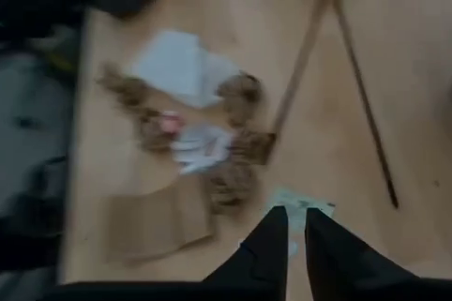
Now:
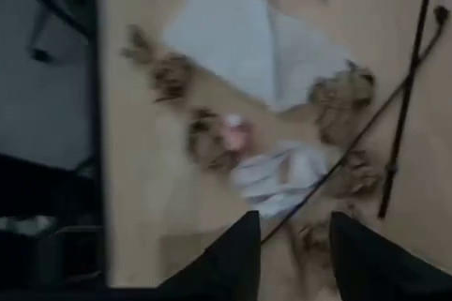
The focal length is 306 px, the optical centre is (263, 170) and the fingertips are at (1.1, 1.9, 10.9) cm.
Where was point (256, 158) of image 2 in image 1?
[184, 137]
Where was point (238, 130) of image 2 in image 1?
[171, 119]
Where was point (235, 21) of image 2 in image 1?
[177, 56]
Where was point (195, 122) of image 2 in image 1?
[144, 118]
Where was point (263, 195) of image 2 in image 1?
[188, 162]
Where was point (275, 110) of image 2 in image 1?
[198, 106]
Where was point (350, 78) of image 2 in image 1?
[239, 77]
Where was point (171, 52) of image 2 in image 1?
[132, 79]
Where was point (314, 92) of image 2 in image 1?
[219, 88]
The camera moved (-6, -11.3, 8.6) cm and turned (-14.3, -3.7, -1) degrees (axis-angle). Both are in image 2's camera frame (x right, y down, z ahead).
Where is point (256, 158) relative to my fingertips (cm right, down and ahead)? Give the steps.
Match in image 1: (184, 137)
Lens distortion: small
Corrected for the turn = (184, 137) rotated by (14.3, 3.7, 1) degrees = (202, 56)
Disparity in y = 56 - 158 = -102 px
Pixels from centre = 56 - 170 = -114 px
Depth = (focal length * move down - pixels from centre * move ahead) / disparity = (306 * (-11.3) - (-114) * 8.6) / (-102) = (-3457.8 - (-980.4)) / (-102) = -2477.4 / (-102) = 24.3 cm
Right of the camera = (x - centre x) * depth / focal length = (256 - 263) * 24.3 / 306 = -0.6 cm
Down from the camera = (y - centre y) * depth / focal length = (158 - 170) * 24.3 / 306 = -1.0 cm
From the fingertips = (right, down, depth) - fingertips = (-0.6, -1.0, 24.3) - (1.1, 1.9, 10.9) = (-1.7, -2.9, 13.4) cm
Is that point where the fingertips would close? no
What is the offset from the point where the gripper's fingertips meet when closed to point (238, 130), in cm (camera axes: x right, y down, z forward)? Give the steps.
Match in image 1: (171, 119)
Lens distortion: small
Corrected for the turn = (171, 119) rotated by (14.3, 3.7, 1) degrees = (188, 35)
Disparity in y = 35 - 130 = -95 px
Pixels from centre = 35 - 170 = -135 px
Depth = (focal length * move down - pixels from centre * move ahead) / disparity = (306 * (-11.3) - (-135) * 8.6) / (-95) = (-3457.8 - (-1161)) / (-95) = -2296.8 / (-95) = 24.2 cm
Right of the camera = (x - centre x) * depth / focal length = (238 - 263) * 24.2 / 306 = -2.0 cm
Down from the camera = (y - centre y) * depth / focal length = (130 - 170) * 24.2 / 306 = -3.2 cm
From the fingertips = (right, down, depth) - fingertips = (-2.0, -3.2, 24.2) - (1.1, 1.9, 10.9) = (-3.1, -5.1, 13.3) cm
Is that point where the fingertips would close? no
